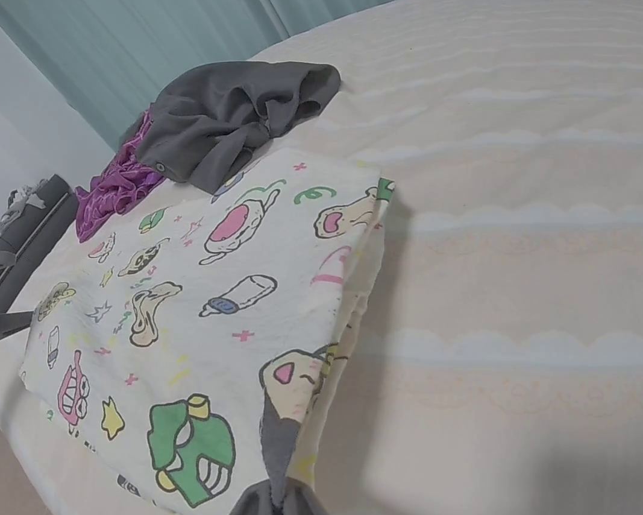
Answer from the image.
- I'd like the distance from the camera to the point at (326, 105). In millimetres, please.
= 353
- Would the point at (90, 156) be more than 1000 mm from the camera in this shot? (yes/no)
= yes
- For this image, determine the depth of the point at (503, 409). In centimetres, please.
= 9.8
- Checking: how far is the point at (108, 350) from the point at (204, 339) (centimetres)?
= 8.0
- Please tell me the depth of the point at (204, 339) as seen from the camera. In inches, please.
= 4.9
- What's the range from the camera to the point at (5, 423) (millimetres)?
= 214
